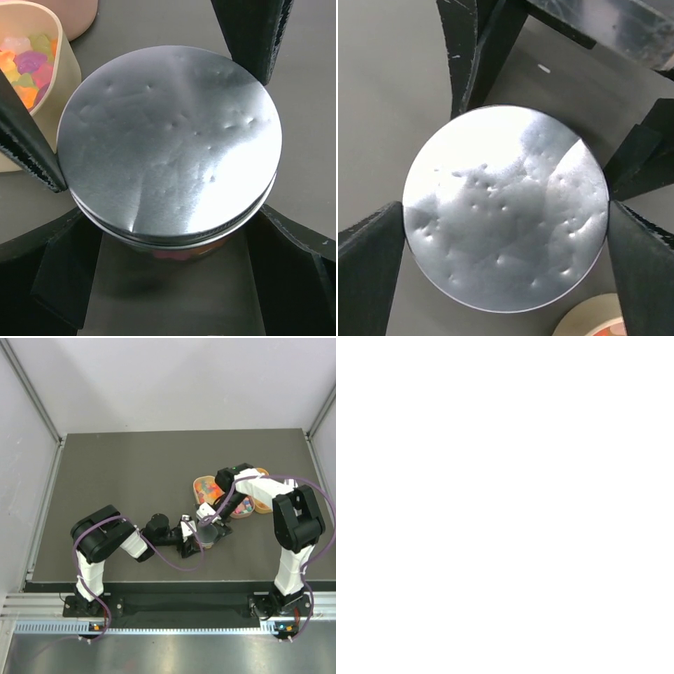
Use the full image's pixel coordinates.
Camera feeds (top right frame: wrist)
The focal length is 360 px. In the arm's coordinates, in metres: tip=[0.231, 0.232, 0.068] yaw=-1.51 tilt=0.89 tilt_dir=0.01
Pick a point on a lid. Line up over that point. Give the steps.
Lid: pixel (505, 208)
Spot straight below the gripper: (506, 216)
Error right in the picture ≈ -0.001 m
Error up in the picture ≈ 0.004 m
Picture right, in the arm's axes = (cos(yaw), sin(yaw)) = (cos(-1.51), sin(-1.51)) = (0.061, -0.998)
Picture up, in the arm's axes = (-sin(yaw), cos(yaw)) = (0.998, 0.061)
Move = error right * picture right + error up * picture up = -0.001 * (0.061, -0.998) + 0.004 * (0.998, 0.061) = (0.004, 0.001) m
Target = tip + move = (0.231, 0.232) + (0.004, 0.001) = (0.235, 0.233) m
Distance to move = sqrt(0.004^2 + 0.001^2) = 0.004 m
Already lined up (within 0.02 m)? 0.004 < 0.02, so yes
